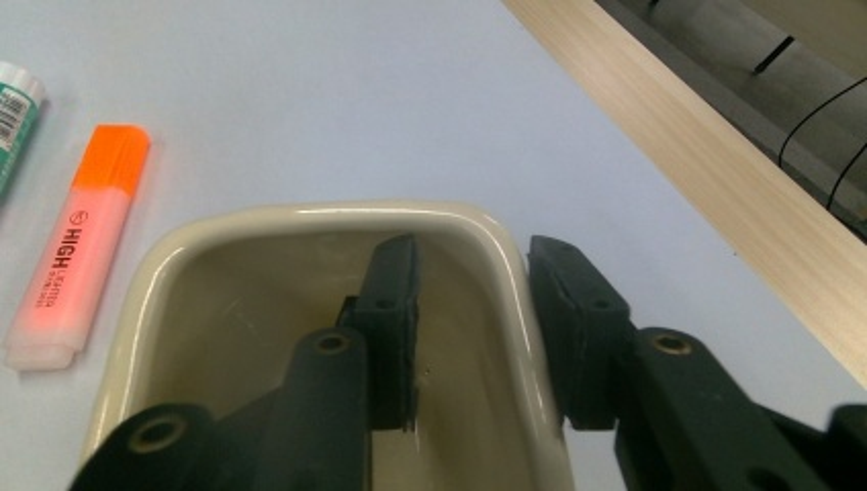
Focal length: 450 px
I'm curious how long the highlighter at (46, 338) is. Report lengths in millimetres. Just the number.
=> 119
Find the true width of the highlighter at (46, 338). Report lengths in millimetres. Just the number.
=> 25
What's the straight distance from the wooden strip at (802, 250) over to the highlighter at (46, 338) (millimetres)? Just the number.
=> 382
